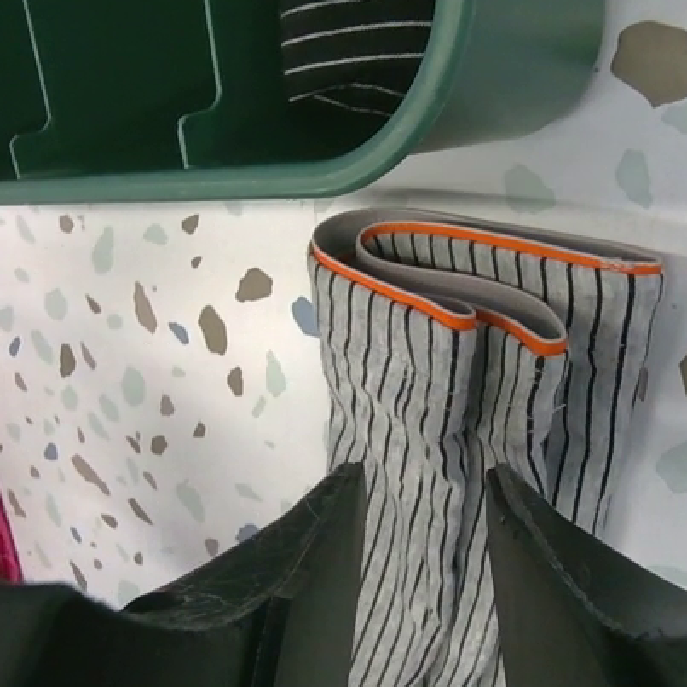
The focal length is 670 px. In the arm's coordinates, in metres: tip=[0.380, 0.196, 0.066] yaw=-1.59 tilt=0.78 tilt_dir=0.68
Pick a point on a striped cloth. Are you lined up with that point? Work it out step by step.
Striped cloth: pixel (486, 345)
Going straight down, the gripper lands at: (491, 430)
Error right in the picture: about -0.001 m
Error up in the picture: about 0.023 m
Picture right, in the arm's axes = (cos(yaw), sin(yaw)) = (cos(-1.59), sin(-1.59)) = (-0.019, -1.000)
Picture up, in the arm's axes = (-sin(yaw), cos(yaw)) = (1.000, -0.019)
Move = error right * picture right + error up * picture up = -0.001 * (-0.019, -1.000) + 0.023 * (1.000, -0.019) = (0.023, 0.001) m
New position = tip + move = (0.380, 0.196) + (0.023, 0.001) = (0.403, 0.197) m
Length of the move = sqrt(0.023^2 + 0.001^2) = 0.023 m
Lined up (within 0.02 m)? 0.023 >= 0.02, so no
